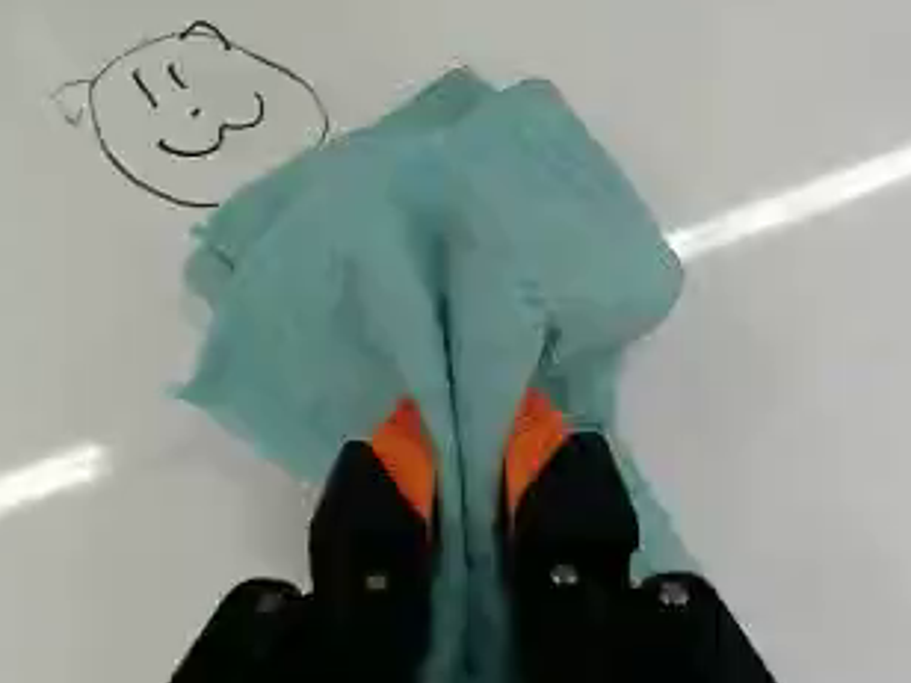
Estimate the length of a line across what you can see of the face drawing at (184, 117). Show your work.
Actual size: about 8.6 cm
Edge pixels: (112, 161), (277, 62)
Size in the image = sqrt((277 - 112)^2 + (161 - 62)^2) = 192 px
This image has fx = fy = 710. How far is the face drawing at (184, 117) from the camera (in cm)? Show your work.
Distance = focal length * actual size / size in the image = 710 * 8.6 / 192 = 31.8 cm
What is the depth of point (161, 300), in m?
0.281
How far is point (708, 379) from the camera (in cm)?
25.4
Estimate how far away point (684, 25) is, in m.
0.327
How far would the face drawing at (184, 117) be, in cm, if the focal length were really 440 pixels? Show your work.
Distance = focal length * actual size / size in the image = 440 * 8.6 / 192 = 19.7 cm
